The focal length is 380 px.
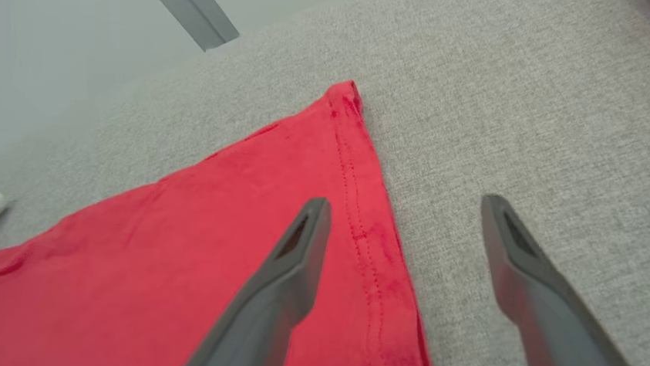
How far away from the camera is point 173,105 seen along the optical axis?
300mm

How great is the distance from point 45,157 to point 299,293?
34.5 cm

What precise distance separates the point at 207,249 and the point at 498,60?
0.167m

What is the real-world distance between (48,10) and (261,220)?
2.123ft

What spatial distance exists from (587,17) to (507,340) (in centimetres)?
16.3

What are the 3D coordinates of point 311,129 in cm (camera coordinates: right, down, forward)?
(-0.6, -2.8, 20.0)

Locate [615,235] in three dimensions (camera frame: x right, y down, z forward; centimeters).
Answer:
(9.7, 1.8, 11.3)

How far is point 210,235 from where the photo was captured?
0.192 m

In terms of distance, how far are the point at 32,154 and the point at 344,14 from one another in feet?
0.971

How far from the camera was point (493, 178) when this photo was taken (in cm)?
14.3

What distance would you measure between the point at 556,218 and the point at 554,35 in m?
0.103

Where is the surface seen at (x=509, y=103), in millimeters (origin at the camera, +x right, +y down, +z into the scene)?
(83, -36, 160)

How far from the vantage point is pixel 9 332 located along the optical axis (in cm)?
21.9

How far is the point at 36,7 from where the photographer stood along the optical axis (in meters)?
0.623

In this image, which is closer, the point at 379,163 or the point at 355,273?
the point at 355,273

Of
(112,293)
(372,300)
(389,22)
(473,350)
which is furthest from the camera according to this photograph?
(389,22)

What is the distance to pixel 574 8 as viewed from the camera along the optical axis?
17.6cm

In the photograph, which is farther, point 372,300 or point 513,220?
point 372,300

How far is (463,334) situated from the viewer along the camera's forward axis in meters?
0.120

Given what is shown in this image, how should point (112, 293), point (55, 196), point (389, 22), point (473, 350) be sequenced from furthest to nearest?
point (55, 196), point (389, 22), point (112, 293), point (473, 350)

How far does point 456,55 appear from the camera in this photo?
0.193 metres

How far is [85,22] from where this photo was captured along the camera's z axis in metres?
0.643

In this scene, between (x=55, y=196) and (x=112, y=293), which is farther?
(x=55, y=196)
